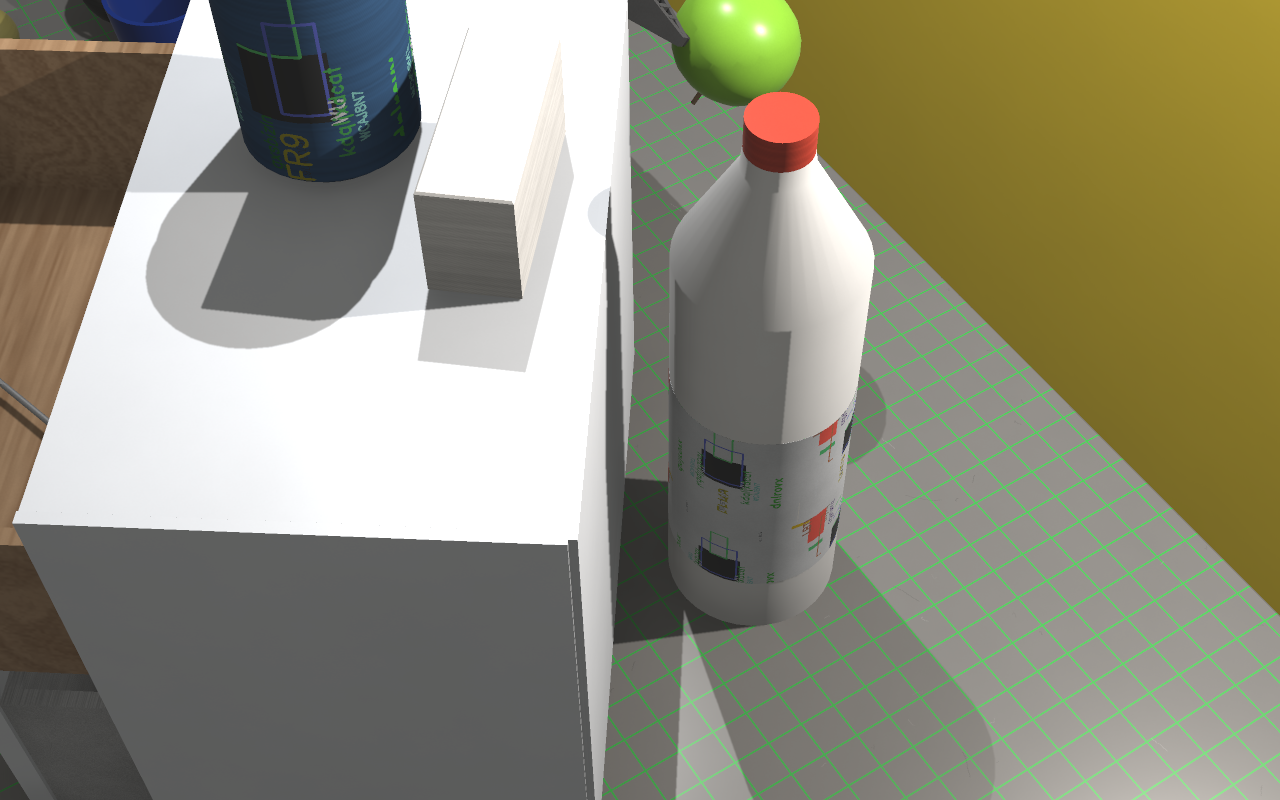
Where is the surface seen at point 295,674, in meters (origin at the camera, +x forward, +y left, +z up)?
(0.709, 0.140, -0.112)

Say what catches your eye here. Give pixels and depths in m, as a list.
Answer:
- bottle [763,372]: 0.744 m

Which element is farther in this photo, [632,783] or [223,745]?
[632,783]

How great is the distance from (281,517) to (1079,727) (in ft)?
1.43

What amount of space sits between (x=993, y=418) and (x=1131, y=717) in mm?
195

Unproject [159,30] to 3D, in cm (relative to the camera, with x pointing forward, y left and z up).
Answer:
(105.9, 29.2, 22.4)

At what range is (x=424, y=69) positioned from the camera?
31.00 inches

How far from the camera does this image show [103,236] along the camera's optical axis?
89.6cm

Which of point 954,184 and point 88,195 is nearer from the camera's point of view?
point 88,195

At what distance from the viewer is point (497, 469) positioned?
64.7cm

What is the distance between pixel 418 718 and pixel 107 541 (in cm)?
16.1

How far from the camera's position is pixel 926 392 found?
1.00 meters

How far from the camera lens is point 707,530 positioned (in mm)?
851

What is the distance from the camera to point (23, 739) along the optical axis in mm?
790

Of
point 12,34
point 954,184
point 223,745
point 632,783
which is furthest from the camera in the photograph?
point 954,184

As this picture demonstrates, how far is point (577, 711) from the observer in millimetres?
720

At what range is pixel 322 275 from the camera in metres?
0.71

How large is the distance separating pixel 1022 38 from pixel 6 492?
668 mm
